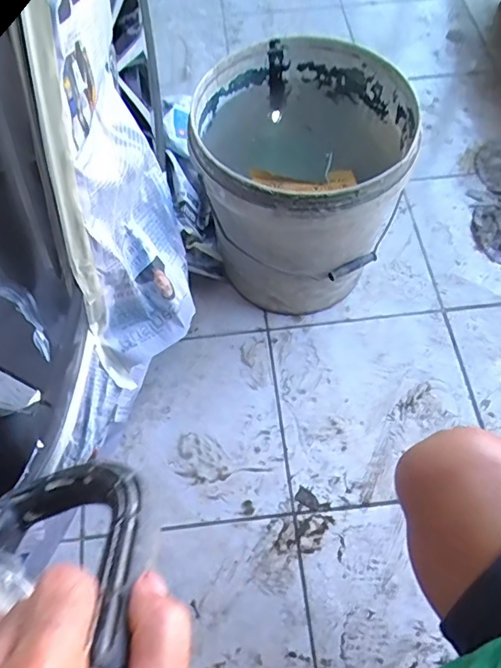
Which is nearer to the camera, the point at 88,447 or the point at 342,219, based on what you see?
the point at 88,447

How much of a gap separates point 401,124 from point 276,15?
70.8 cm

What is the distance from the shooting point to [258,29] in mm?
1189

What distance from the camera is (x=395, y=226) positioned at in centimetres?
95.5

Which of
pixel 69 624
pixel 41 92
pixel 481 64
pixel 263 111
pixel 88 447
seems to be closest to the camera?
pixel 69 624

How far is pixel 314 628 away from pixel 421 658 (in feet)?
0.441

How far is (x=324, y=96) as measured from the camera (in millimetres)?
774

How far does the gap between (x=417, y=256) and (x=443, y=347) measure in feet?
0.593

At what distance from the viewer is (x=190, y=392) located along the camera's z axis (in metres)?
0.825

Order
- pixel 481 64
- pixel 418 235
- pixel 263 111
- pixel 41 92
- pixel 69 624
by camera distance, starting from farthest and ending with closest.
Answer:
1. pixel 481 64
2. pixel 418 235
3. pixel 263 111
4. pixel 41 92
5. pixel 69 624

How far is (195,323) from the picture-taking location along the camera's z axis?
0.881 meters

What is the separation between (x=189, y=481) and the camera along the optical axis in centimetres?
76.6

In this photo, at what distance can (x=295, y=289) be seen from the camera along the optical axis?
0.808 metres

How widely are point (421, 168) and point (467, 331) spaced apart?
1.151ft

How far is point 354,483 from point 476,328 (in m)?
0.328

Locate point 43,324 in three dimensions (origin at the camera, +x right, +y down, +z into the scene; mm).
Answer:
(-166, -8, 421)

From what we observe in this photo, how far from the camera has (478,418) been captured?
0.798 metres

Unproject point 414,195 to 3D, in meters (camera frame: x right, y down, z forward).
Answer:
(0.308, -0.261, 0.992)

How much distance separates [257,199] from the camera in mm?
624

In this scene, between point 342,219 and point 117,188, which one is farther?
point 342,219

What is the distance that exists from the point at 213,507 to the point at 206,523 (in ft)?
0.076

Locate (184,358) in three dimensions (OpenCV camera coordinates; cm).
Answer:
(-10.7, 4.0, 85.1)

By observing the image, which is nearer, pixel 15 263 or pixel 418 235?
pixel 15 263
